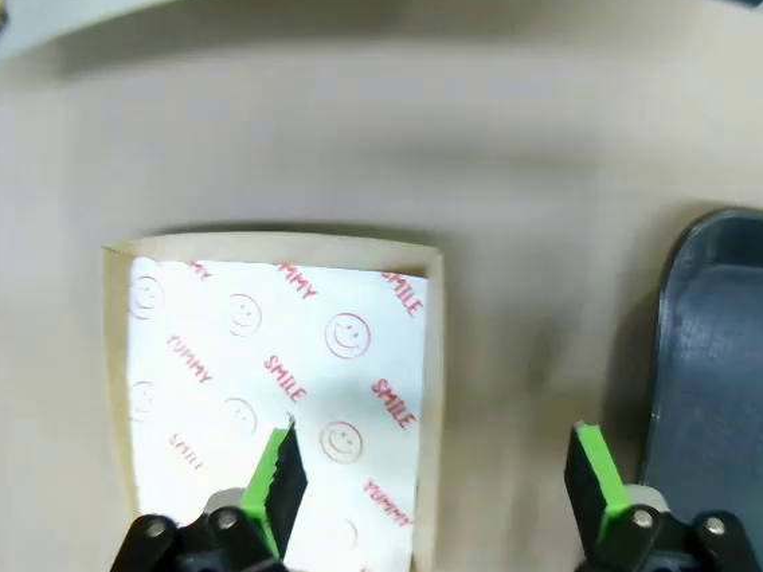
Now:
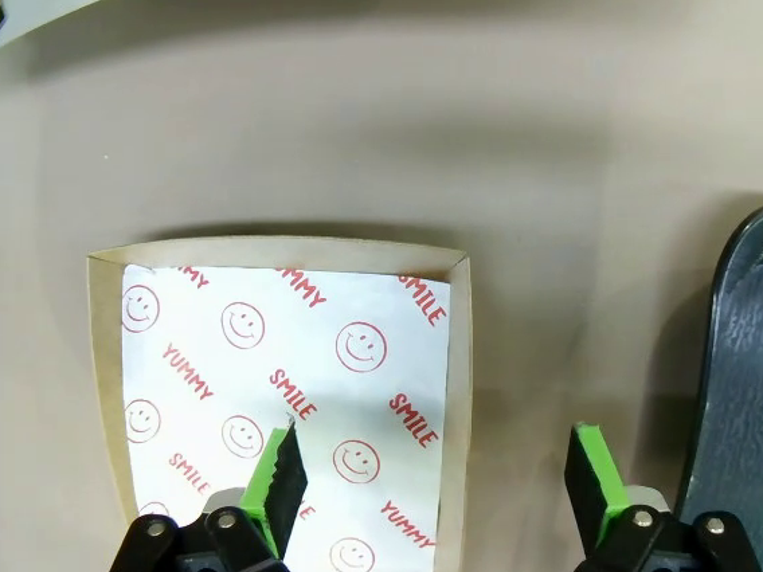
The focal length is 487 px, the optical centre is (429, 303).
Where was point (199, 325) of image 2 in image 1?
[202, 314]
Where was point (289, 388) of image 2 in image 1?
[282, 373]
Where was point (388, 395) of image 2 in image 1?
[371, 380]
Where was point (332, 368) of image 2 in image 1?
[321, 355]
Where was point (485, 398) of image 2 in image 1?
[458, 384]
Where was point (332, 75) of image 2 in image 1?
[327, 94]
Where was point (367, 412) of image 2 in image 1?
[352, 396]
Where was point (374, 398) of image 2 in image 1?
[358, 382]
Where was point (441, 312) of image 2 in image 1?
[418, 304]
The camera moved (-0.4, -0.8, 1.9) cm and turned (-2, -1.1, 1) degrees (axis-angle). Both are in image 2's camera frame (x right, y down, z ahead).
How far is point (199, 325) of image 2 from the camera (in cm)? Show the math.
In image 1: (202, 314)
Lens distortion: too large to triangulate
Depth by eye ≈ 16.0 cm
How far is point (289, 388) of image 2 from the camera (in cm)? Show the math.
In image 1: (282, 373)
Lens distortion: small
Corrected for the turn = (282, 373) rotated by (2, 1.1, -1) degrees = (294, 358)
Shift in y = 358 - 388 = -30 px
Pixels from centre = 358 - 303 = 55 px
Depth = (focal length · move down - pixels from centre · move ahead) / shift = (487 · (-0.8) - 55 · 1.9) / (-30) = (-389.6 - 104.5) / (-30) = -494.1 / (-30) = 16.5 cm
